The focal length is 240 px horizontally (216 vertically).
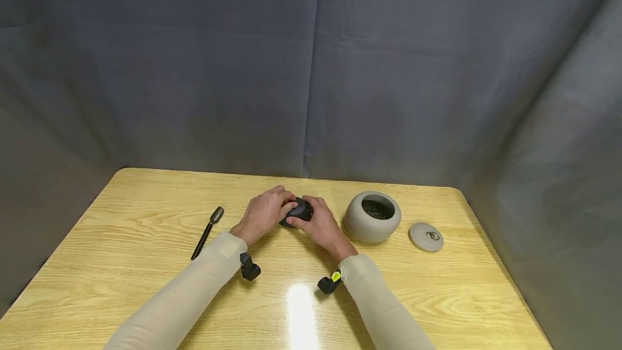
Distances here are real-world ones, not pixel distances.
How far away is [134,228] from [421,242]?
66.1 centimetres

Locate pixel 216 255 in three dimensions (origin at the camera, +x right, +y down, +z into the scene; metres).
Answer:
(-0.147, 0.139, 0.385)

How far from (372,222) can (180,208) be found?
456 millimetres

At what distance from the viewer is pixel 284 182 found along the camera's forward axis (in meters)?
0.711

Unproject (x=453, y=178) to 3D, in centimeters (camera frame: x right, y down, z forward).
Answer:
(41.4, 1.1, 69.8)

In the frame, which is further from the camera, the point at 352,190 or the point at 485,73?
the point at 352,190

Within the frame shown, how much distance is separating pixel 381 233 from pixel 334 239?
12.1 cm

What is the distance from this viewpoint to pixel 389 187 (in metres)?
0.707

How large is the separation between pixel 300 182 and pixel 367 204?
0.684 ft

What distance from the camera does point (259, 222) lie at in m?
0.467

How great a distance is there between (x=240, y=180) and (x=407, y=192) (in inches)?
19.02

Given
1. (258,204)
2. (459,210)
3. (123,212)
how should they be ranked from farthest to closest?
(459,210)
(123,212)
(258,204)

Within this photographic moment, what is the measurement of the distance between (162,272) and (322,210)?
0.355 metres

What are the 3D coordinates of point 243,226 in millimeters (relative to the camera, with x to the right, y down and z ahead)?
(-126, 107, 468)

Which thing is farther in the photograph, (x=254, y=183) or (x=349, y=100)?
(x=254, y=183)

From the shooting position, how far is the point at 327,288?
0.456 m

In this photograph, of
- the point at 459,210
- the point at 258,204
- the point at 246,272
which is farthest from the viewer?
the point at 459,210

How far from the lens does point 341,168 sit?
68.5cm

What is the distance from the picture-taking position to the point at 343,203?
0.653 meters

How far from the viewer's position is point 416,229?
60.7cm

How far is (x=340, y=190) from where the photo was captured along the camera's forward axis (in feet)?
2.238

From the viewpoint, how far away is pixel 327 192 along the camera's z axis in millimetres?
671

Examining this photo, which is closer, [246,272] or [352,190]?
[246,272]
